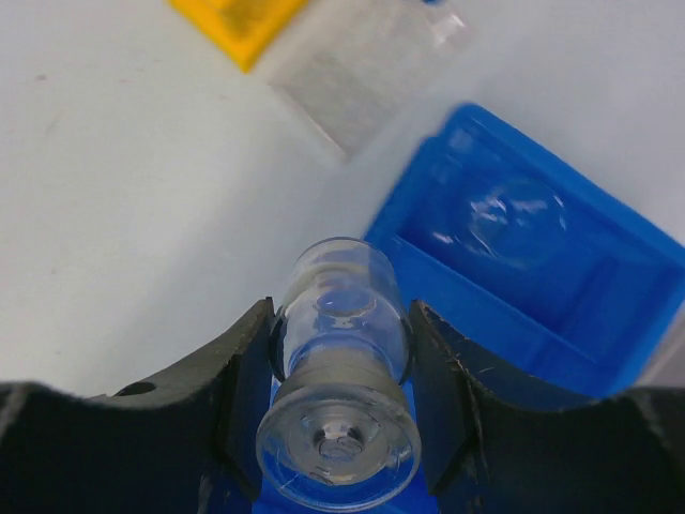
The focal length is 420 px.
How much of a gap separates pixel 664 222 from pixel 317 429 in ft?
1.258

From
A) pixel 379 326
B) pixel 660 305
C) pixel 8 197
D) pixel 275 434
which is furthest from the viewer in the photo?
pixel 8 197

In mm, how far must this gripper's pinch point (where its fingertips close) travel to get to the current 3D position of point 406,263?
194

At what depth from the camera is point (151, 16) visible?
308mm

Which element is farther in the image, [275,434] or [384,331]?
[384,331]

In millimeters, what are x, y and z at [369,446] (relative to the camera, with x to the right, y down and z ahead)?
(5, 43, 97)

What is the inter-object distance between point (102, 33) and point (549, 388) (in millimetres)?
371

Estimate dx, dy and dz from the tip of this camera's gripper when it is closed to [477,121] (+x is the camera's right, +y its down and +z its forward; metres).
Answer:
(0.080, -0.101, 0.103)

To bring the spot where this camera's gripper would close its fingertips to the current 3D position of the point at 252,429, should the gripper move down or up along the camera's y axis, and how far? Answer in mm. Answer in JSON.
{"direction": "down", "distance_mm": 24}

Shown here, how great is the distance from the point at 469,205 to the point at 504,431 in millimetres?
296

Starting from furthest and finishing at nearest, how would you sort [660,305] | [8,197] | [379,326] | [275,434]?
[8,197]
[660,305]
[379,326]
[275,434]

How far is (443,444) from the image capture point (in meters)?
0.092

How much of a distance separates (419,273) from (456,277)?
3.1 centimetres

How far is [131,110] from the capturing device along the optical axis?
1.028ft

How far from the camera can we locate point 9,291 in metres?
0.320

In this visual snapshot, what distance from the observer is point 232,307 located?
0.334m

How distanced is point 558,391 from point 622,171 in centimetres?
35.2

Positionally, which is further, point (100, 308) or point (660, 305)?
point (100, 308)

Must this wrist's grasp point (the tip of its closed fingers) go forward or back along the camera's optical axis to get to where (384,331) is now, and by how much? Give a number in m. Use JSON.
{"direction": "back", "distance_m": 0.027}

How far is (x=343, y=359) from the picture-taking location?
0.339 ft

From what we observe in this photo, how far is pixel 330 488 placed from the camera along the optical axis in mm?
101

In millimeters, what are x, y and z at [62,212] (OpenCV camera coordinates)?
(-218, -36, 317)

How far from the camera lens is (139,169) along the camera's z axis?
1.044 ft

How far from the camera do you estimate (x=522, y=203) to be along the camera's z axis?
0.333 meters

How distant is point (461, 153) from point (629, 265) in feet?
0.505

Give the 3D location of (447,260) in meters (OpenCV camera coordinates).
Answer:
(0.081, 0.001, 0.339)
